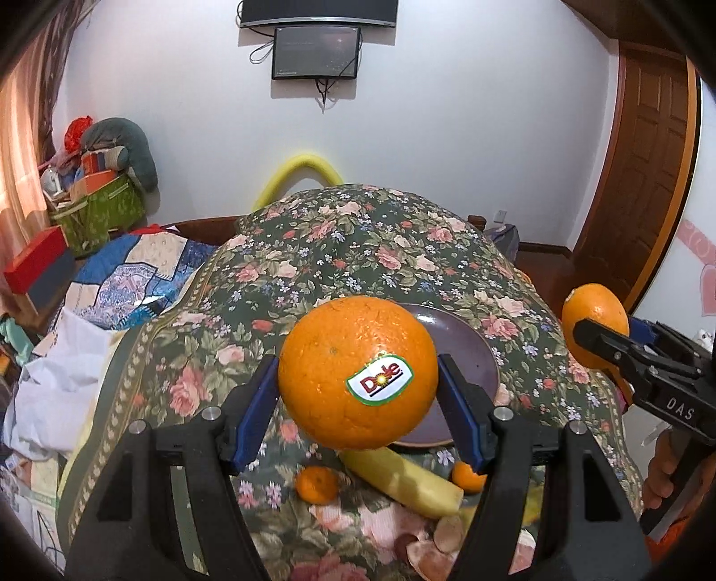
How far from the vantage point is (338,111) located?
116.5cm

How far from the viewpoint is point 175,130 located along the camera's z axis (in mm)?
1045

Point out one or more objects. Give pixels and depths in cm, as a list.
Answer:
- dark purple plate (466, 353): 31.0 cm
- Dole sticker (380, 380): 8.8 cm

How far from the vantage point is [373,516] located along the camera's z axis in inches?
6.54

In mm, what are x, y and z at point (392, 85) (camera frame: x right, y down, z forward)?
(168, -1016, 1101)

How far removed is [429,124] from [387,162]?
323mm

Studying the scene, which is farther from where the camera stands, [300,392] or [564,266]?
[564,266]

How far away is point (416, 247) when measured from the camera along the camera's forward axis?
53.3cm

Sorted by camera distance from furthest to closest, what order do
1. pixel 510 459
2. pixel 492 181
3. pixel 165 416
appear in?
pixel 492 181 → pixel 165 416 → pixel 510 459

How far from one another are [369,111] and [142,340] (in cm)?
136.2

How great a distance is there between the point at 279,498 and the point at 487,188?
1802 millimetres

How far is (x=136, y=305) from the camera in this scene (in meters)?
0.571

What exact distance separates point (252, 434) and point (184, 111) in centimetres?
159.9

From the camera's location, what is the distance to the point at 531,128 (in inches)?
49.61

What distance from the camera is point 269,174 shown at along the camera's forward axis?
1.324 metres

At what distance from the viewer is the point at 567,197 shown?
1.598 metres

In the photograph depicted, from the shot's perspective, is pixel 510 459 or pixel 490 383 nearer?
pixel 510 459

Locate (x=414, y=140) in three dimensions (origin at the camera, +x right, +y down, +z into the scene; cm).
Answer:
(29.6, -79.2, 130.1)
